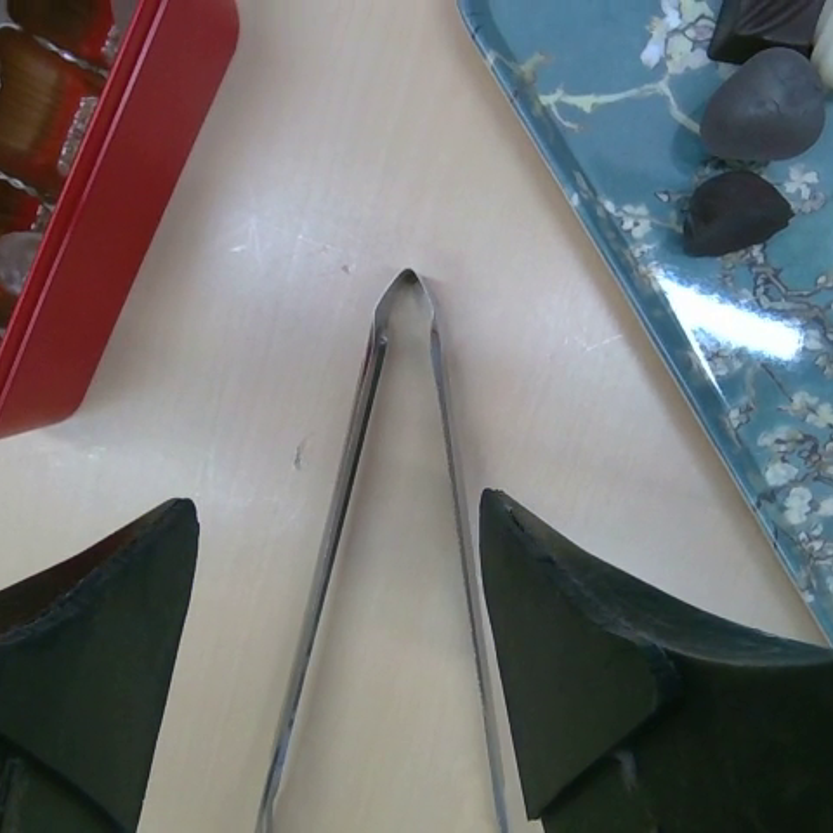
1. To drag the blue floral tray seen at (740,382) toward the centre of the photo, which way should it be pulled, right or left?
Left
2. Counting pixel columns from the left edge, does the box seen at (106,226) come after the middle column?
No
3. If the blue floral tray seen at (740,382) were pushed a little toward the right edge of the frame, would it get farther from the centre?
Yes
